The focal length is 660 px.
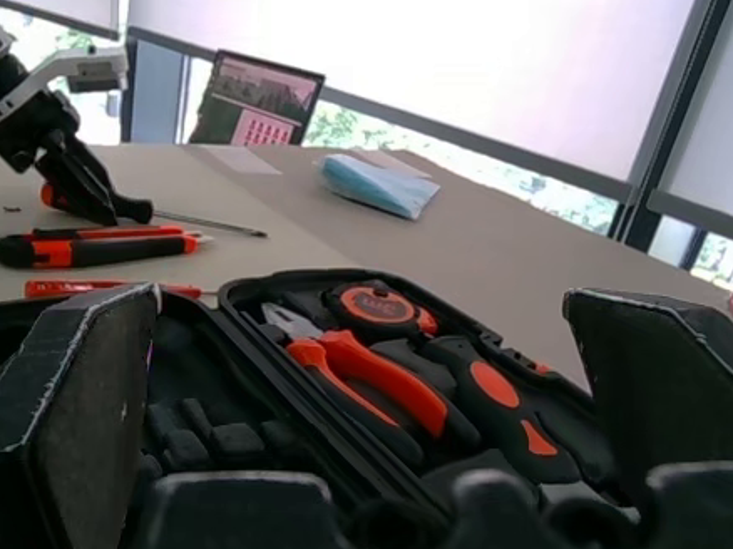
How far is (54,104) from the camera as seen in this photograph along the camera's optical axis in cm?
44.7

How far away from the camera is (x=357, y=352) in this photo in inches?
13.26

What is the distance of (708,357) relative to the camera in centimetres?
7.1

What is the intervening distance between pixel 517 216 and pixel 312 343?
505 mm

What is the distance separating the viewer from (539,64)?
104.0cm

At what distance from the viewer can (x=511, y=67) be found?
106.6cm

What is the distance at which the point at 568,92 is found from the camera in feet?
3.35

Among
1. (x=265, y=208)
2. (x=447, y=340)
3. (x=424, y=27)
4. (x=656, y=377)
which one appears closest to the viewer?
(x=656, y=377)

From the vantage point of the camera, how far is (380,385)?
1.066 feet

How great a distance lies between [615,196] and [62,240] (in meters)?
0.81

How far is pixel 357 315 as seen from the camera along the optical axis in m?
0.38

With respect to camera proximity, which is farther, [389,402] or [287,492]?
[389,402]

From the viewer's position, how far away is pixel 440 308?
0.41 m

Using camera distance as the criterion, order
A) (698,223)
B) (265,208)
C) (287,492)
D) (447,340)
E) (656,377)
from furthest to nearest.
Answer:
(698,223) → (265,208) → (447,340) → (656,377) → (287,492)

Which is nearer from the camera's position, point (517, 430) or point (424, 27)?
point (517, 430)

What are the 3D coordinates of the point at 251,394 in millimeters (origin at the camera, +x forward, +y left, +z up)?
(292, 51, -53)

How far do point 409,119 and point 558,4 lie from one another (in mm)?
292

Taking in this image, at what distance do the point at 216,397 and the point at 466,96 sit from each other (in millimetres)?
928

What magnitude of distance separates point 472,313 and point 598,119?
24.49 inches

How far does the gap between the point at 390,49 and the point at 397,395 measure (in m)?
1.00

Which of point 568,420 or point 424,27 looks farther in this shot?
point 424,27

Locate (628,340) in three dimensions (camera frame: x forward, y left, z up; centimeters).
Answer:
(8.8, -3.4, -0.9)

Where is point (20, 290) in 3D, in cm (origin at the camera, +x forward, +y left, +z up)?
(37.8, 20.5, -0.9)
